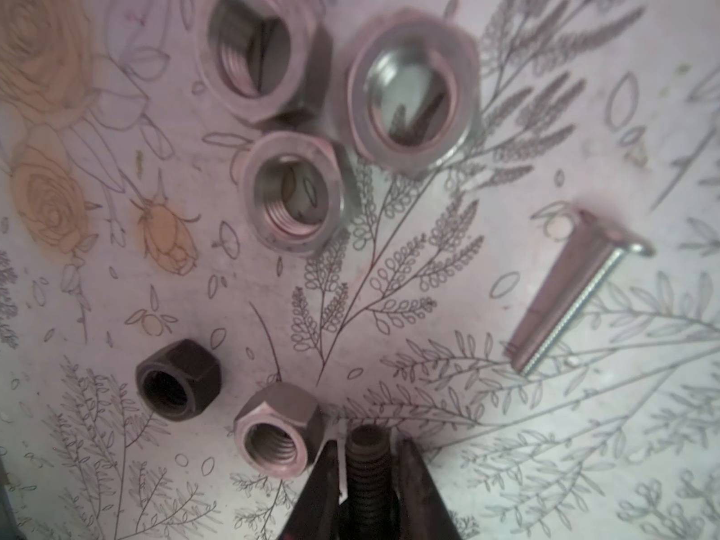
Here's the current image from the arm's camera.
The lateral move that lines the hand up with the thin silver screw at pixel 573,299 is 5 cm right.
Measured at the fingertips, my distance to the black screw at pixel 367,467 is 2 cm.
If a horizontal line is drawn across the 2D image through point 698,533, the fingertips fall above it.
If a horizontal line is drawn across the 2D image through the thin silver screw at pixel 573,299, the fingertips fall below it.
